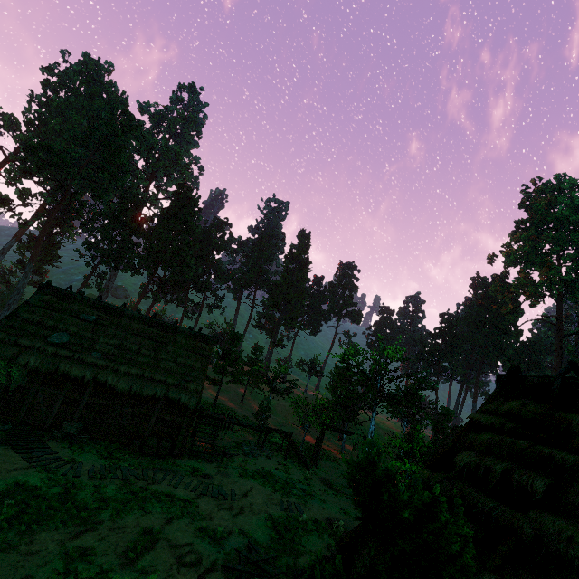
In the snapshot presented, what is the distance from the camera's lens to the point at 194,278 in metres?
48.4

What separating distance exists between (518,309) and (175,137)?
82.9 m

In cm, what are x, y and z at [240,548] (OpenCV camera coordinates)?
(-177, 933, 1042)

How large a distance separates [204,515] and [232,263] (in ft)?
212

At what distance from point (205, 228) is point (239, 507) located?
5287cm

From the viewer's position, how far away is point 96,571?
8.23 metres

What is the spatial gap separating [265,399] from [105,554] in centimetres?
2109

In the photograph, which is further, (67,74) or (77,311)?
(67,74)

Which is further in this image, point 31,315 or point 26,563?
point 31,315

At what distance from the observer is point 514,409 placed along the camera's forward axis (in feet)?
22.3

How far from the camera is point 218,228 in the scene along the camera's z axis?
60125 millimetres

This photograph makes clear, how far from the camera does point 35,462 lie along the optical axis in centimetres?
1241

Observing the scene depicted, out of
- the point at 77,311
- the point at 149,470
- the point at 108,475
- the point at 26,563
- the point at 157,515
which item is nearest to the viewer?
the point at 26,563

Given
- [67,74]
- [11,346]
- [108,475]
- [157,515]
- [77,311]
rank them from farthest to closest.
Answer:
1. [67,74]
2. [77,311]
3. [11,346]
4. [108,475]
5. [157,515]

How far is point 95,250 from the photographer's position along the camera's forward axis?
143 feet

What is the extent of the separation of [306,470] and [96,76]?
7493cm

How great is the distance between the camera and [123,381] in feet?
57.3

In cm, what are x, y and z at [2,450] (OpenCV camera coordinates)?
(-1254, 701, 1264)

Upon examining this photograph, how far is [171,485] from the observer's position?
13984 millimetres

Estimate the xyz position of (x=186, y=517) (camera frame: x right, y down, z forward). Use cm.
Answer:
(-412, 914, 1162)

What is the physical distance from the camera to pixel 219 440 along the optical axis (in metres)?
23.5

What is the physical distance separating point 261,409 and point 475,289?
5807 centimetres

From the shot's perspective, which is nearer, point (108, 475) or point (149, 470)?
point (108, 475)
